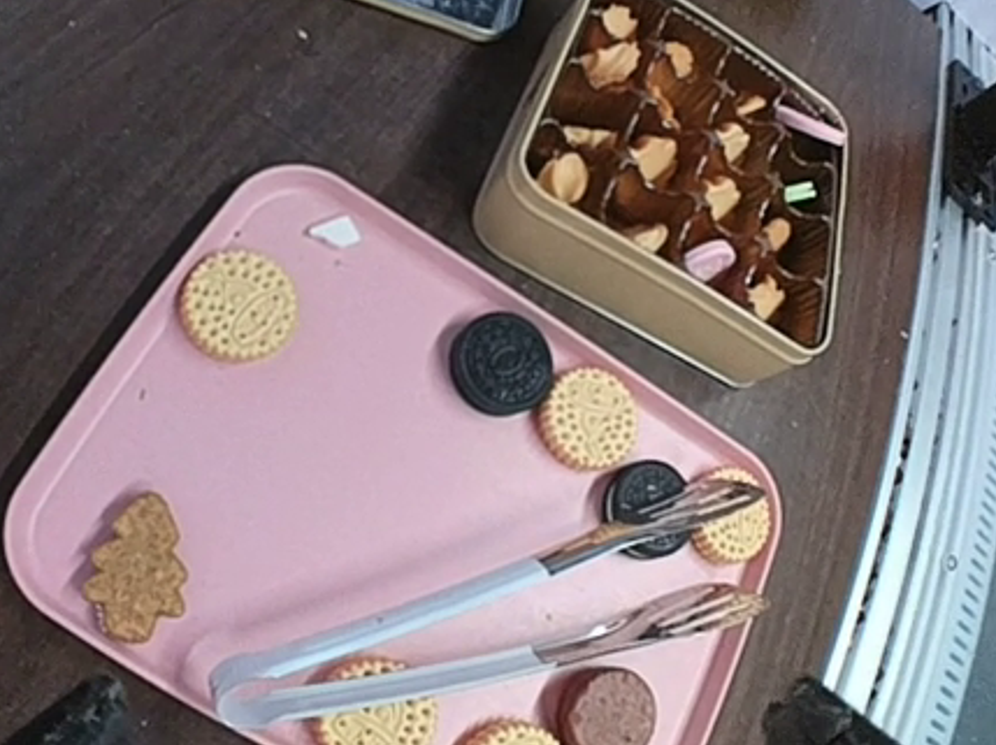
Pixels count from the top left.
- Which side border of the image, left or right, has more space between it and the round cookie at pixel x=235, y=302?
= right
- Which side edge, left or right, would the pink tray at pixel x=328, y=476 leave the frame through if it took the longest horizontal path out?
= right
